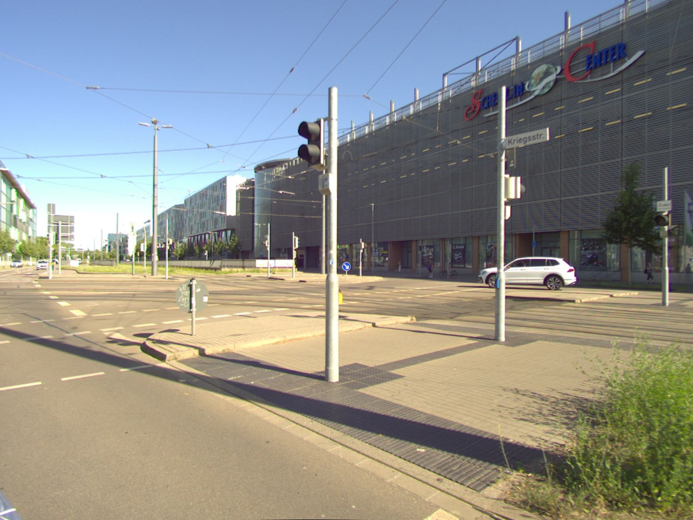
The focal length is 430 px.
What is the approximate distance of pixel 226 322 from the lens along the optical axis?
9257mm

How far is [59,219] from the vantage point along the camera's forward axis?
1404 inches

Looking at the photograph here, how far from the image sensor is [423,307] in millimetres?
13814

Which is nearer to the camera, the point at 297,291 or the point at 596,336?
the point at 596,336

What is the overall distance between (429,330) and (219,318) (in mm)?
5350

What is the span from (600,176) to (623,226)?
39.5 ft

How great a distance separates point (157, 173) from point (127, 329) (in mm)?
29492

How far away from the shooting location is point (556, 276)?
22.5m

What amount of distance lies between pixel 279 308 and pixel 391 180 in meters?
53.9

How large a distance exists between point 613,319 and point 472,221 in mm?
42621

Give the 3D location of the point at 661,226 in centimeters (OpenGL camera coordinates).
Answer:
(2025, 210, -2951)

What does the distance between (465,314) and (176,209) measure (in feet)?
99.9

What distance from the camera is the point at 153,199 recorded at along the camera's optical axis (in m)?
34.8

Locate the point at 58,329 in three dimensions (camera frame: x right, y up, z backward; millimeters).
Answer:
(-6354, -1482, -9106)

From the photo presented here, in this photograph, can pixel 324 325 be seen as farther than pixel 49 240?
No

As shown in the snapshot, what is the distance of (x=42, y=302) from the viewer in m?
14.5

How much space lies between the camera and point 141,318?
1063 cm

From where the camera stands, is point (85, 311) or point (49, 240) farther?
point (49, 240)

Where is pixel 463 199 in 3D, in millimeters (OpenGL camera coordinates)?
(14085, 7050, -53535)

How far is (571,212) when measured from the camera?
140 feet

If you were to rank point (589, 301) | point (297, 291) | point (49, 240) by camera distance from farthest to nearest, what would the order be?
1. point (49, 240)
2. point (297, 291)
3. point (589, 301)

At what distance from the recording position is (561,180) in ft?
144

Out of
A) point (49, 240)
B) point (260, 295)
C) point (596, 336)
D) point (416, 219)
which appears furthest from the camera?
point (416, 219)
